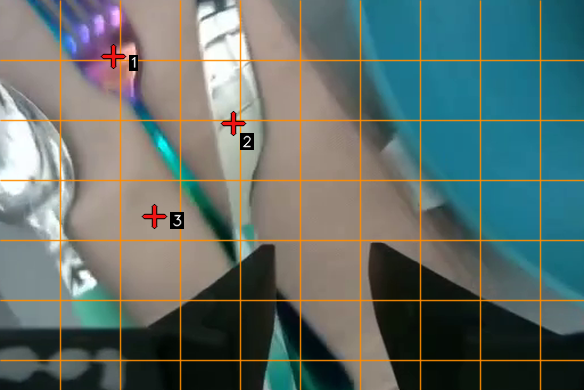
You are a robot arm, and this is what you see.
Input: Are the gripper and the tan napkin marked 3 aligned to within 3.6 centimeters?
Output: no
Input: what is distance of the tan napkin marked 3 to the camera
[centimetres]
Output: 12.9 centimeters
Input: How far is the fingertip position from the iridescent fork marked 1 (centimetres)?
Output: 10.1 centimeters
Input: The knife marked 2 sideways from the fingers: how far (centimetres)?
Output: 3.0 centimeters left
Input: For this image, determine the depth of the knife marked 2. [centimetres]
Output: 12.4 centimeters
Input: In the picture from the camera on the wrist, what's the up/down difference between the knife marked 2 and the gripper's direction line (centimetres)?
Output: 3.6 centimeters up
